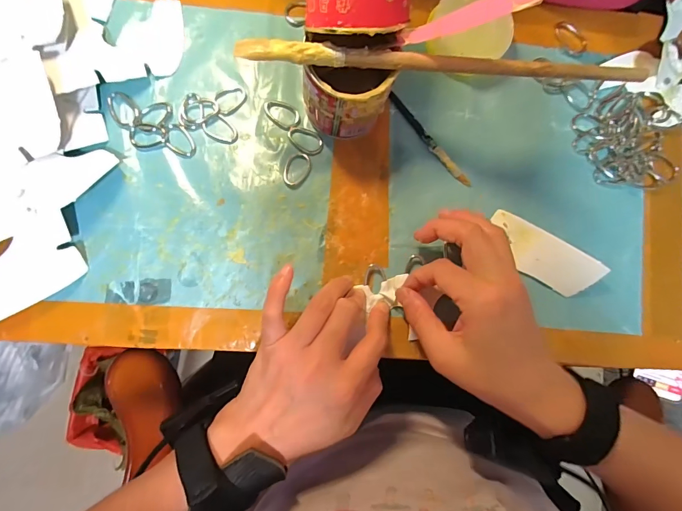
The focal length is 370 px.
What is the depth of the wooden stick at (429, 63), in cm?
23.5
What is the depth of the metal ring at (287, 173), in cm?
29.7
